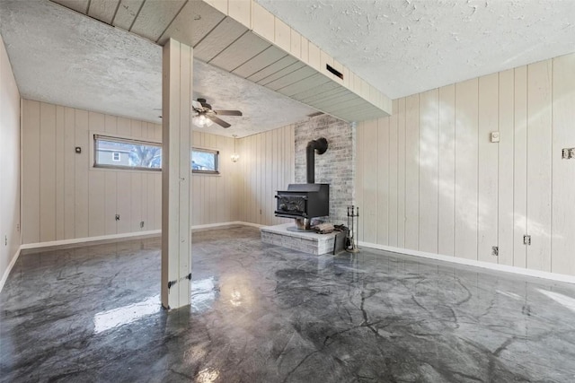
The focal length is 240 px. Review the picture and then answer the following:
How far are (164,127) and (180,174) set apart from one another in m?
0.42

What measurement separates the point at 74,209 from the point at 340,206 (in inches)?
205

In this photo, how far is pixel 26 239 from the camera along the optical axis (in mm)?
4203

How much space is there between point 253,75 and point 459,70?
105 inches

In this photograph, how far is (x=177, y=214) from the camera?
2.09 meters

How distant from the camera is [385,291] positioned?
252cm

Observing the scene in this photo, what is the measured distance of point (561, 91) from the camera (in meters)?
2.83

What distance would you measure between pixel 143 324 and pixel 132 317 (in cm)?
17

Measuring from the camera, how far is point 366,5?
1.99m

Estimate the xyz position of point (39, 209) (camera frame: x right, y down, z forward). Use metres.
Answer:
(-4.49, 0.33, 4.33)

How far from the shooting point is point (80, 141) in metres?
4.72

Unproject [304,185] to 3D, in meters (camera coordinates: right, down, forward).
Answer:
(0.34, -0.13, 4.88)

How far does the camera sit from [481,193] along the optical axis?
11.0 ft

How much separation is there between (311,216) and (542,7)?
3561 mm

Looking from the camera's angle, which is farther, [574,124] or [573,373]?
[574,124]

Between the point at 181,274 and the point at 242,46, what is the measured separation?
2.12 meters

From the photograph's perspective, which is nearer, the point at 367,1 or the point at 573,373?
the point at 573,373

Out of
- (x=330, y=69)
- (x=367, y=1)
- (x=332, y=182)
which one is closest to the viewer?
(x=367, y=1)

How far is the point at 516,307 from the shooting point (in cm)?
220

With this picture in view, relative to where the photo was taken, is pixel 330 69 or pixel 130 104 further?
pixel 130 104

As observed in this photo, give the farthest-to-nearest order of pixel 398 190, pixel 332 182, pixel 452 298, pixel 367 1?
pixel 332 182
pixel 398 190
pixel 452 298
pixel 367 1

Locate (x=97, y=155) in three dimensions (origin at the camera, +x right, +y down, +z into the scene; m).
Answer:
(-3.92, -0.74, 4.94)

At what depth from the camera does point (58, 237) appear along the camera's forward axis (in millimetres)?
4520
